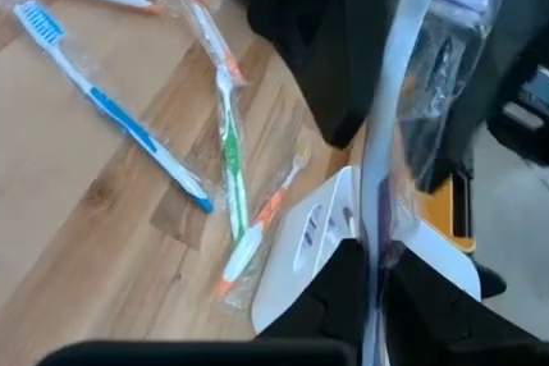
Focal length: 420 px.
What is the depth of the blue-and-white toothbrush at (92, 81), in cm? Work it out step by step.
Actual size ≈ 19.3 cm
Endpoints: (20, 2), (211, 212)
Size in pixels = sqrt((211 - 20)^2 + (212 - 2)^2) = 284 px
Distance from the camera = focal length * actual size / size in pixels = 420 * 19.3 / 284 = 28.5 cm
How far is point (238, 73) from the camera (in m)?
0.402
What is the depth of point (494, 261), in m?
2.570
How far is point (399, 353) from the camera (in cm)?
8.1
